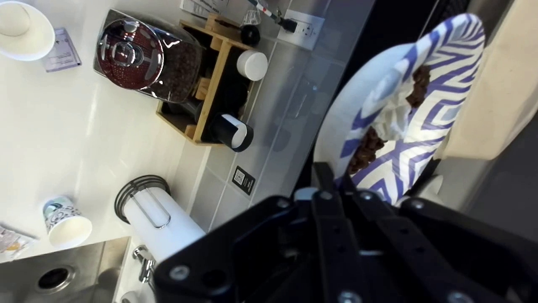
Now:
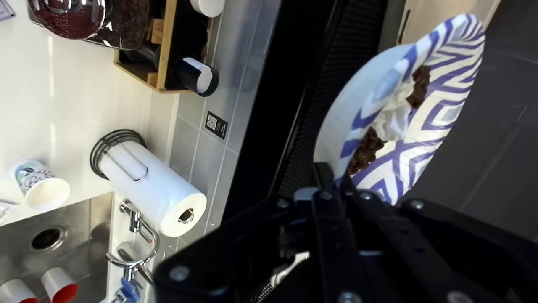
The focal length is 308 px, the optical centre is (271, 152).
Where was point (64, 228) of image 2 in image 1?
[74, 269]
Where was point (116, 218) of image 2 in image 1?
[127, 264]
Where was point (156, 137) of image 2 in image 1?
[181, 187]
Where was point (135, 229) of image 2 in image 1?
[145, 279]
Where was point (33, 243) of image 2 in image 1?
[40, 281]
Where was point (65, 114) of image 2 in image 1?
[102, 155]
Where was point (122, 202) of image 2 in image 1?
[137, 248]
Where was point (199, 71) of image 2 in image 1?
[236, 128]
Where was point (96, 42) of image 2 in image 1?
[147, 93]
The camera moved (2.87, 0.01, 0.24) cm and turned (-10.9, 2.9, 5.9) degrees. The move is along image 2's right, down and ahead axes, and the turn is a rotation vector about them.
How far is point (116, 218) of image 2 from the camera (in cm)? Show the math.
In image 1: (127, 264)
Lens distortion: small
Without the rotation = (127, 264) rotated by (10.9, -2.9, -5.9) degrees = (125, 217)
Disparity in x = 125 − 116 = 9 px, too small to triangulate
Depth ≈ 106.5 cm
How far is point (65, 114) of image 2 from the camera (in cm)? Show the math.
In image 1: (102, 155)
Lens distortion: small
Without the rotation = (102, 155) rotated by (10.9, -2.9, -5.9) degrees = (77, 114)
Disparity in x = 77 − 65 = 12 px
Pixels from centre = 77 − 271 = -194 px
Depth = (focal length × move right − pixels from centre × move ahead) / disparity = (308 × 2.87 − (-194) × 0.24) / 12 = (883.96 − (-46.56)) / 12 = 930.52 / 12 = 77.5 cm
